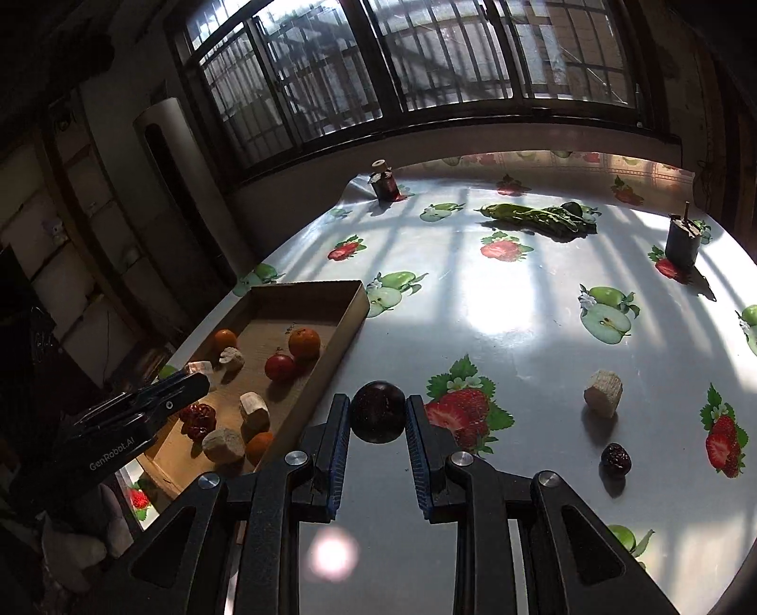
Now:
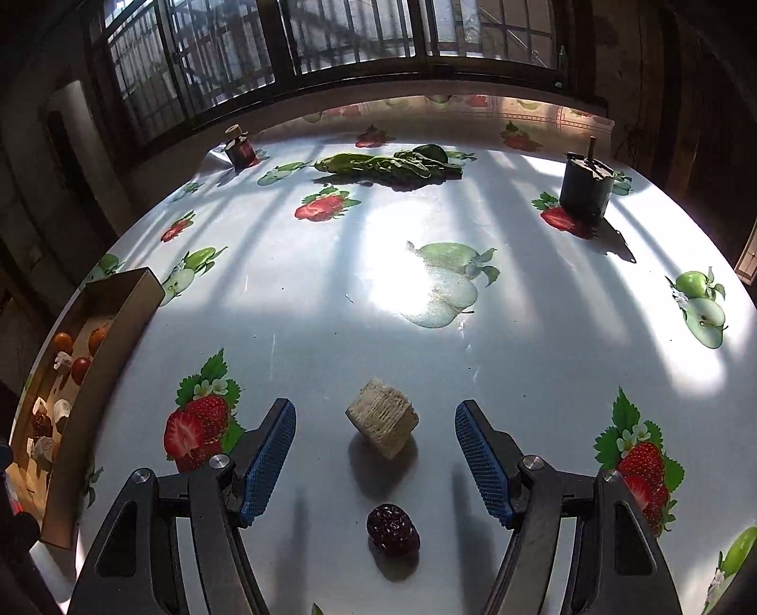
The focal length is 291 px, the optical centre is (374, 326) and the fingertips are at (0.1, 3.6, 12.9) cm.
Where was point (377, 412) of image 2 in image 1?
[610, 385]
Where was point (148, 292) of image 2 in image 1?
[361, 303]
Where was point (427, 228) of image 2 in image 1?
[588, 274]
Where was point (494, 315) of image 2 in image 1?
[642, 337]
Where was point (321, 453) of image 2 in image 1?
[566, 420]
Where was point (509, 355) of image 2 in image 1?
[654, 362]
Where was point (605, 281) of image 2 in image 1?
[699, 315]
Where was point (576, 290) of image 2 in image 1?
[683, 322]
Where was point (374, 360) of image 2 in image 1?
[585, 363]
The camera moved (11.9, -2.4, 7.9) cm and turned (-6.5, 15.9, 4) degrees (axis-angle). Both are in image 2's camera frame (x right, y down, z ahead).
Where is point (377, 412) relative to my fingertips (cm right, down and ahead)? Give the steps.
Match in image 1: (610, 385)
Lens distortion: too large to triangulate
Estimated depth ≈ 11.8 cm
Right of the camera = (x − centre x) × depth / focal length = (377 − 374) × 11.8 / 291 = 0.1 cm
Down from the camera = (y − centre y) × depth / focal length = (412 − 326) × 11.8 / 291 = 3.5 cm
Offset = (right, down, depth) − fingertips = (0.1, 3.5, 11.8) − (0.1, 3.6, 12.9) = (0.0, -0.1, -1.1) cm
Is that point where the fingertips would close? yes
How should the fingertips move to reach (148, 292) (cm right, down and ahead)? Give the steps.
Match in image 1: (361, 303)
Lens distortion: too large to triangulate
Estimated depth ≈ 22.2 cm
Right of the camera ≈ -22.3 cm
Down from the camera ≈ -3.4 cm
Offset = (right, down, depth) − fingertips = (-22.3, -3.4, 22.2) − (0.1, 3.6, 12.9) = (-22.4, -7.0, 9.3) cm
Is that point where the fingertips would close? no
